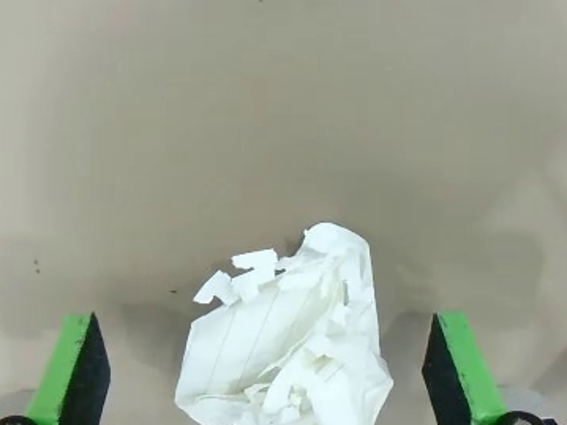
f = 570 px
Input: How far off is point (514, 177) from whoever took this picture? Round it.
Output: Close to 13 cm.
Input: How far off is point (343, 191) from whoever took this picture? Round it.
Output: Close to 13 cm.
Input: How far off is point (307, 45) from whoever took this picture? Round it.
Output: Close to 12 cm.
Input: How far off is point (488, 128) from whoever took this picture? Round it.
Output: Close to 13 cm.
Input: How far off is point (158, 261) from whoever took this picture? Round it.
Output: Close to 14 cm.
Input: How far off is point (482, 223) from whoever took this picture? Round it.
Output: Close to 14 cm.
